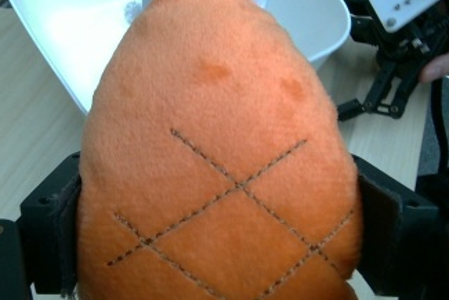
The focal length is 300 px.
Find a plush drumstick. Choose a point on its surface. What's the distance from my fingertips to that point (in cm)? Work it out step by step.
Where the fingertips would meet: at (209, 166), depth ≈ 11.4 cm
Plush drumstick: at (216, 181), depth ≈ 6.4 cm
Forward = object depth - fingertip depth = 6.4 - 11.4 = -5.0 cm
Right of the fingertips ≈ -0.3 cm
Down from the fingertips ≈ 0.0 cm
Distance = √(forward² + right² + down²) = √((-5.0)² + (-0.3)² + 0.0²) = 5.0 cm
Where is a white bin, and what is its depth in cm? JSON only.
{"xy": [62, 43], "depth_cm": 33.2}
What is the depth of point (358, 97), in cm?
34.3
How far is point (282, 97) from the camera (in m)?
0.07
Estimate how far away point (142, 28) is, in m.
0.07
